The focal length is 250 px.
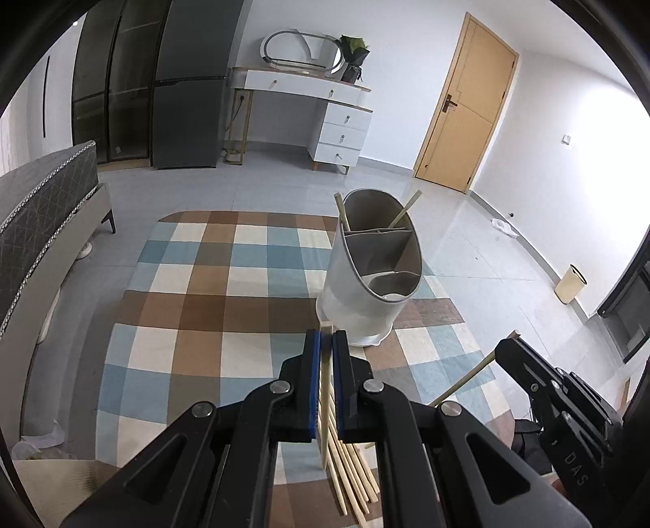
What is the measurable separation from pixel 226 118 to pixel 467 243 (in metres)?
1.975

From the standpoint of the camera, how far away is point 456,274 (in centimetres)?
119.6

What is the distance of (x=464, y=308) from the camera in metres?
1.007

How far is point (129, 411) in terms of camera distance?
7.29 inches

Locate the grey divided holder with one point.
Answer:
(372, 268)

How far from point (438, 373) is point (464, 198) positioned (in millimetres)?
2831

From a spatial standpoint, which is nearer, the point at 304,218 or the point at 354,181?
the point at 304,218

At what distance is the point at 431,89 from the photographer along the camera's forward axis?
1.732m

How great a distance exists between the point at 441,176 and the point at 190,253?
284.5 centimetres

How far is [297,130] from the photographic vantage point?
189.7cm

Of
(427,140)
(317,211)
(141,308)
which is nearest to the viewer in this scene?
(141,308)

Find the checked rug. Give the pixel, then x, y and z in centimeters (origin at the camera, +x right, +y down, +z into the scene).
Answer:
[211,293], at (-16.3, 2.3, 34.0)

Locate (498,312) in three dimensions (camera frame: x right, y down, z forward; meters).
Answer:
(0.896, 0.182, 1.052)

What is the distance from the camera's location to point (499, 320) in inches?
39.55

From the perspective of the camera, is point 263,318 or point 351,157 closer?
point 263,318

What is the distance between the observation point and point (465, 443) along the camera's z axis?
0.047 metres

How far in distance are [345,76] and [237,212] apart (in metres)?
1.787

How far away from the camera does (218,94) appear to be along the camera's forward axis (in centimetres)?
112.8

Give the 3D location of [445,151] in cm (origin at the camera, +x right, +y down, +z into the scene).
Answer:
(132.7, -136.6, 225.5)
